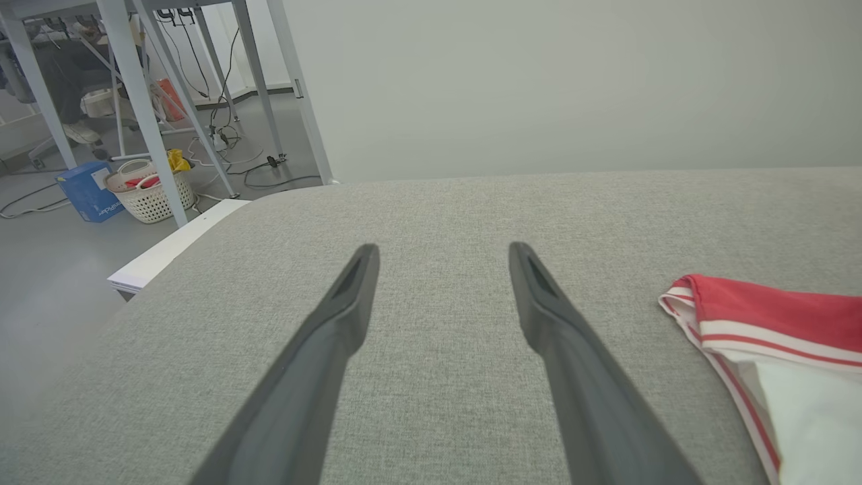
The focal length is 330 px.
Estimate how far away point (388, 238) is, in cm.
32.2
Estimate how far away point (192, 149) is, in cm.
190.6
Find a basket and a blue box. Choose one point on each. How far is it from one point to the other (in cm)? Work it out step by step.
Basket: pixel (145, 199), depth: about 117.5 cm
Blue box: pixel (87, 195), depth: about 124.3 cm
Offset across the image: about 31.5 cm
Depth offset = 124.3 - 117.5 = 6.8 cm
Distance = sqrt(offset across the image^2 + depth offset^2) = sqrt(31.5^2 + 6.8^2) = 32.2 cm
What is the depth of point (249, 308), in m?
0.270
